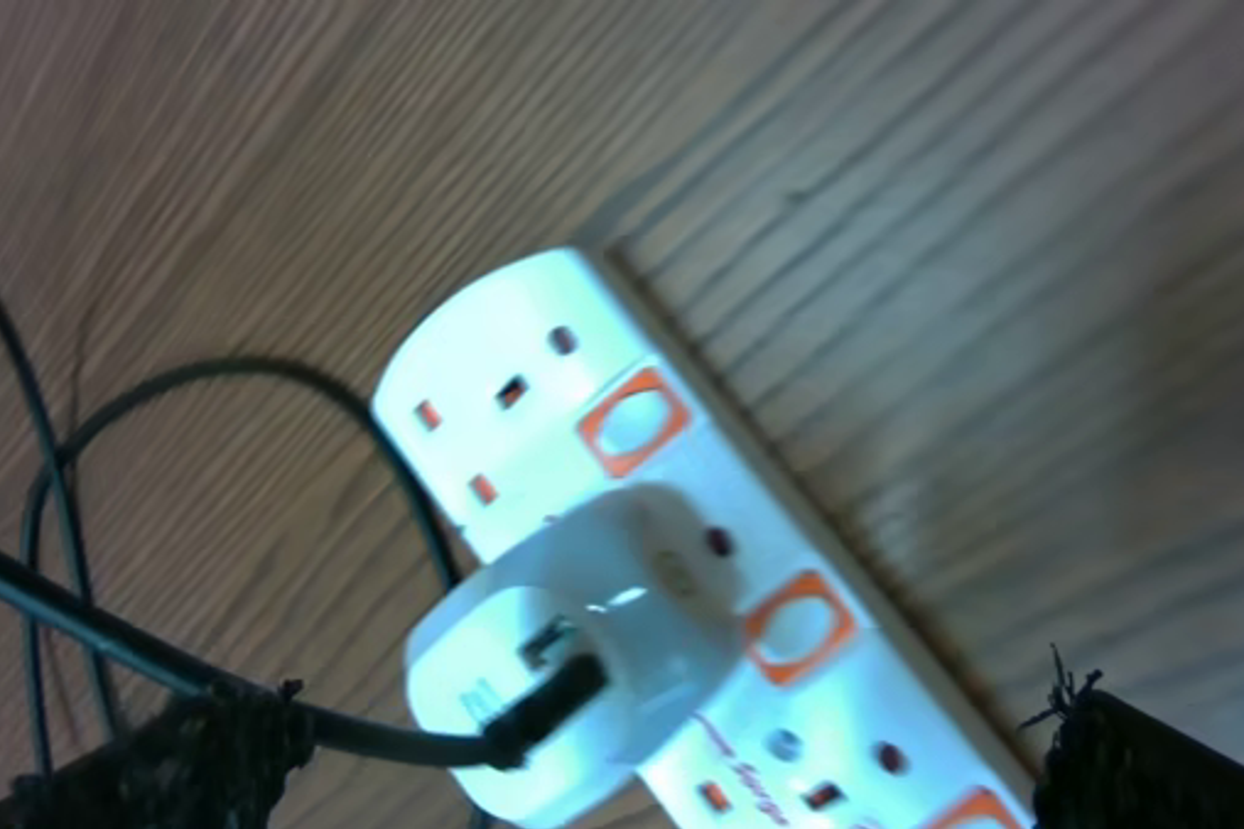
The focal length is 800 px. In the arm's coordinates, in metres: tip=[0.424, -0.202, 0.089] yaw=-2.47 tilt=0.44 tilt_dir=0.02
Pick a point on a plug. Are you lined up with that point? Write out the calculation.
Plug: at (587, 592)
Spot straight below the gripper: (806, 552)
Error right in the image ≈ -0.031 m
Error up in the image ≈ 0.000 m
Image right, in the arm's axes = (cos(yaw), sin(yaw)) = (cos(-2.47), sin(-2.47)) = (-0.783, -0.622)
Image up, in the arm's axes = (-sin(yaw), cos(yaw)) = (0.622, -0.783)
Move = error right · image right + error up · image up = -0.031 · (-0.783, -0.622) + 0.000 · (0.622, -0.783) = (0.024, 0.019) m
Goal = tip + move = (0.424, -0.202) + (0.024, 0.019) = (0.448, -0.183) m
Length of the move = √(0.024² + 0.019²) = 0.031 m
Lined up (within 0.02 m)? 0.031 ≥ 0.02, so no
